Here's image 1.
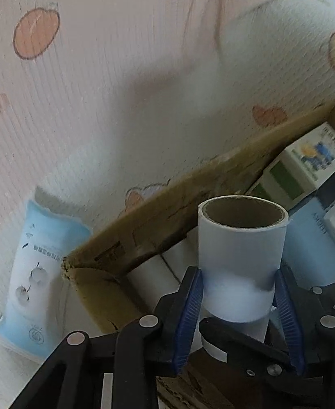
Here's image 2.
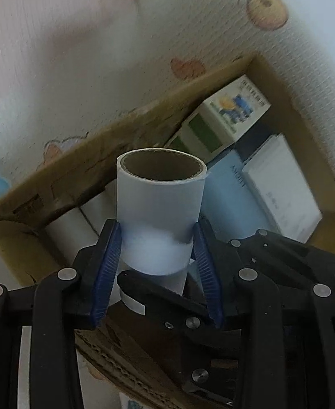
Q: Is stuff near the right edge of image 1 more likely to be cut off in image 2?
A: no
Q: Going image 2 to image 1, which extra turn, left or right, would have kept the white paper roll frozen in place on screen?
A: right
